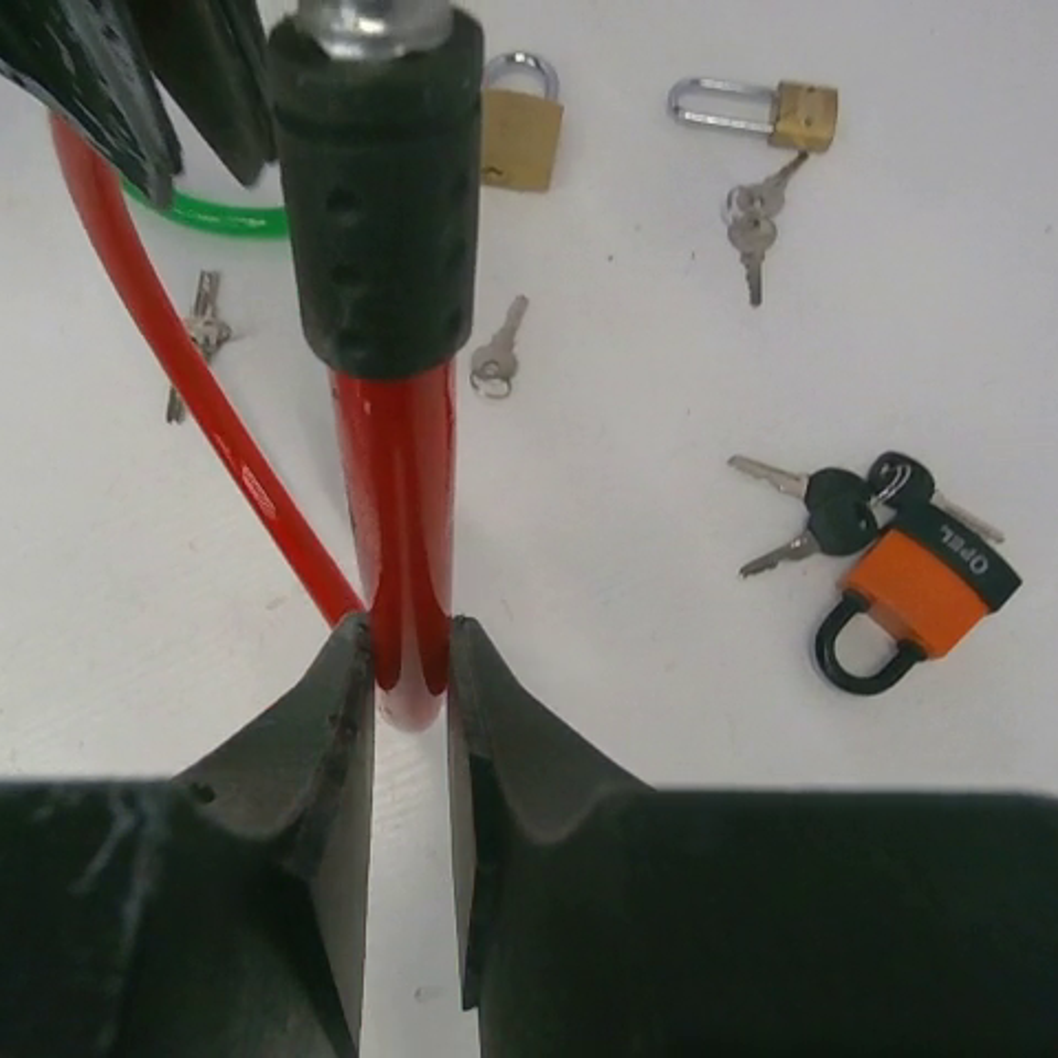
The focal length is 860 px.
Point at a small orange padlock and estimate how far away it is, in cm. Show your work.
Position in the image: (931, 578)
Edge pixels: (829, 679), (976, 533)
Size in the image = √((976 - 829)² + (679 - 533)²) = 207 px
Actual size ≈ 7.3 cm
Distance = focal length × actual size / size in the image = 860 × 7.3 / 207 = 30.3 cm
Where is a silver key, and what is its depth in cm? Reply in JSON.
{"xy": [494, 362], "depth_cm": 35.4}
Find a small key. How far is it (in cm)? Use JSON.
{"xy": [750, 232], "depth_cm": 36.9}
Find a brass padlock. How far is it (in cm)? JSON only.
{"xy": [519, 120], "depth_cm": 37.6}
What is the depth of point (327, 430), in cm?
35.0
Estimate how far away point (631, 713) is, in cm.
31.0
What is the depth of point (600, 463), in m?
0.34
